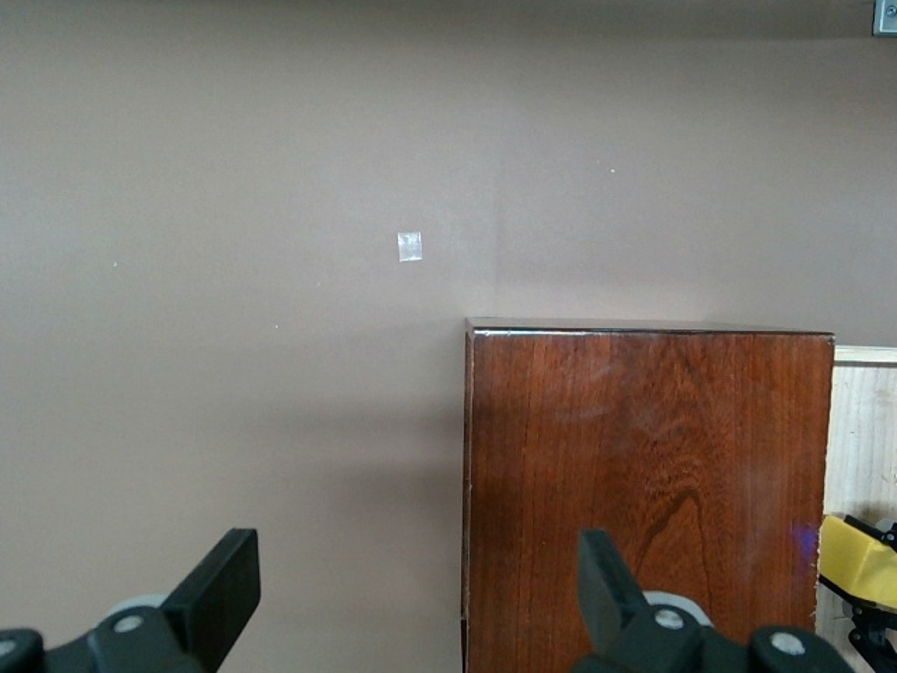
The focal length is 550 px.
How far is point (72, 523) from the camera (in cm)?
59.1
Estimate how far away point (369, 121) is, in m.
0.57
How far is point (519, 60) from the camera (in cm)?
56.4
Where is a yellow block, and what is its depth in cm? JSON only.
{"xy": [855, 561], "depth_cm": 44.1}
